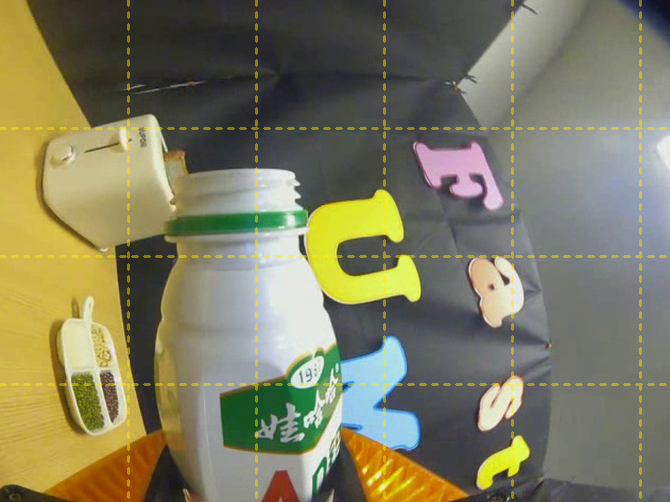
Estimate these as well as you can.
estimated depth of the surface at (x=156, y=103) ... 88.7 cm
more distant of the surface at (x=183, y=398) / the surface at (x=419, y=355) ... the surface at (x=419, y=355)
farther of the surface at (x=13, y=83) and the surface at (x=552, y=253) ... the surface at (x=552, y=253)
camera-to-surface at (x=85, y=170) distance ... 40.0 cm
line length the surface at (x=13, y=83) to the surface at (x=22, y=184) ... 20.8 cm
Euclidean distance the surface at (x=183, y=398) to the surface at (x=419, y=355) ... 92.0 cm
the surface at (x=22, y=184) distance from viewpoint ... 33.7 cm
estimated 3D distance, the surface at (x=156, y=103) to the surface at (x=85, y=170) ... 65.1 cm
